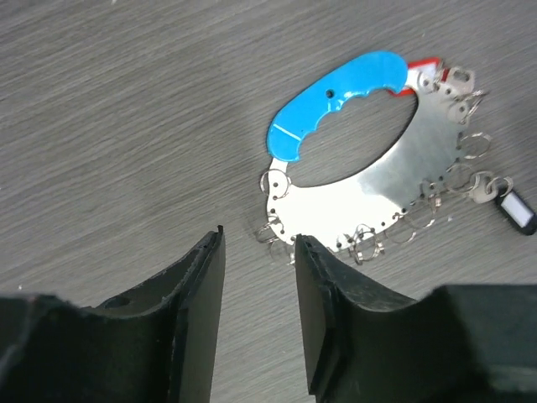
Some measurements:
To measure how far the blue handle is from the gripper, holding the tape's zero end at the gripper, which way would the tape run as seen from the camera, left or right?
Right

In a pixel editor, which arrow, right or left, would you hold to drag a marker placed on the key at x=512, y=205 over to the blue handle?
Left

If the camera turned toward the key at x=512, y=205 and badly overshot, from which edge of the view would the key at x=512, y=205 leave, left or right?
Left

